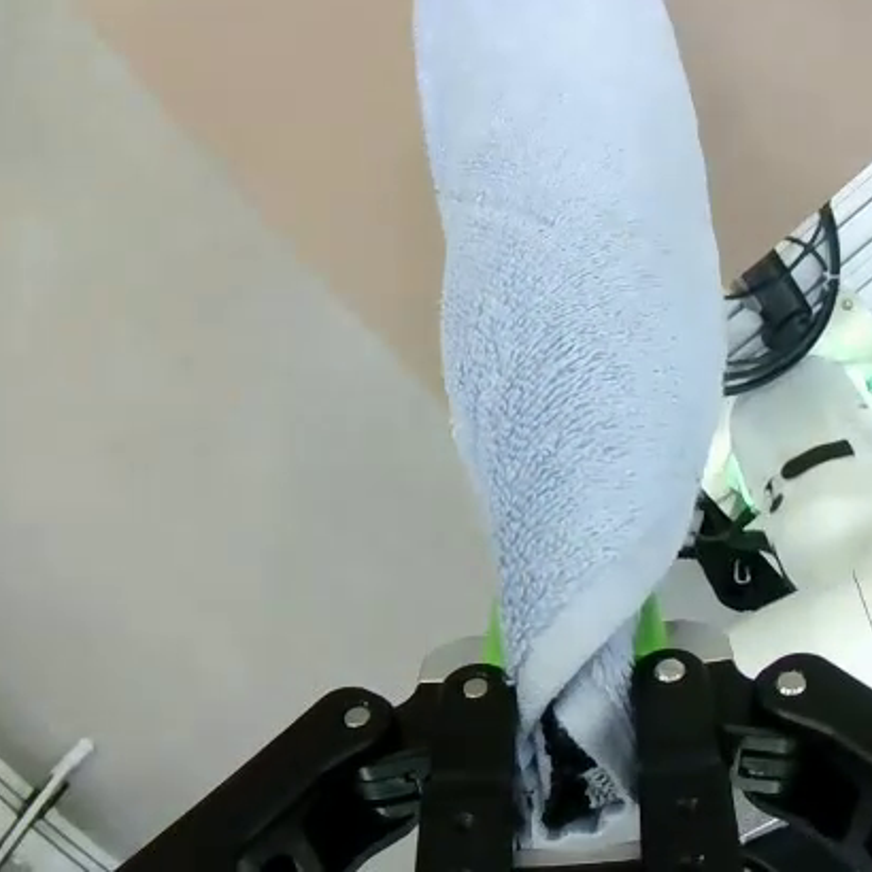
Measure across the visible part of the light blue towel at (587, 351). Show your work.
Physical size: about 5.3 cm
Edge pixels: (446, 364), (723, 339)
Size in pixels = sqrt((723 - 446)^2 + (364 - 339)^2) = 278 px
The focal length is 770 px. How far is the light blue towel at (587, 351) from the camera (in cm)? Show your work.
Depth = focal length * physical size / size in pixels = 770 * 5.3 / 278 = 14.7 cm
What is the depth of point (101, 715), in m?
2.288
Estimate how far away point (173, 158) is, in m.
1.486
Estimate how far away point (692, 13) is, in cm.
49.0
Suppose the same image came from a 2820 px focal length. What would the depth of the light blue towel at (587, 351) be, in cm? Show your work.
Depth = focal length * physical size / size in pixels = 2820 * 5.3 / 278 = 53.8 cm
